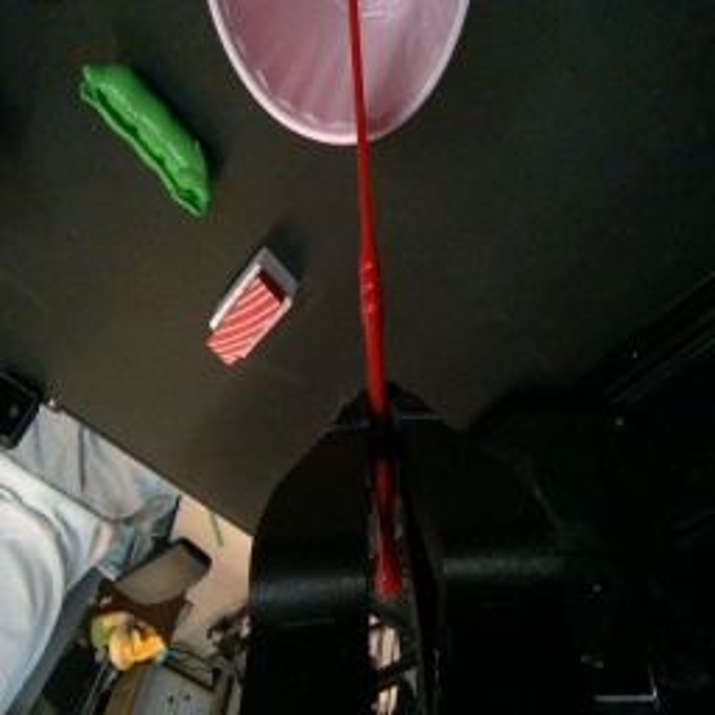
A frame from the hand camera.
I need to know: is the cup located at column 308, row 62 over 50 cm from the camera?
No

Let me know the depth of the spot at pixel column 465, row 459. Measure in centimeters.
Approximately 9.3 cm

What depth would a depth sensor at the camera report for the spot at pixel column 263, row 431? Measure in centimeters.
Approximately 45.2 cm

Which has more distance from the camera: the spot at pixel column 54, row 409 or the spot at pixel column 509, row 347?
The spot at pixel column 54, row 409

Give the depth of the spot at pixel column 576, row 32 relative to the camera. Measure in centimeters.
Approximately 24.8 cm

Distance between the spot at pixel column 509, row 347 and the spot at pixel column 54, row 409 please
Measure in centimeters.
Approximately 48.0 cm

